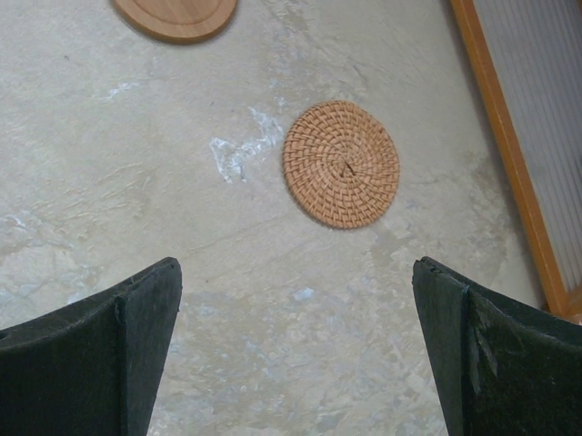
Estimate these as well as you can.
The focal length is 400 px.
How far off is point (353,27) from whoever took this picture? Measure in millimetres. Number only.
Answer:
324
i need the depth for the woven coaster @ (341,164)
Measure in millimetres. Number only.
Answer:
304
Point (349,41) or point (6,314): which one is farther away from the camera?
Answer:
point (349,41)
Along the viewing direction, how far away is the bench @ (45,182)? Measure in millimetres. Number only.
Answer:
243
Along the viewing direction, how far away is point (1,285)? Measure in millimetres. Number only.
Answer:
231
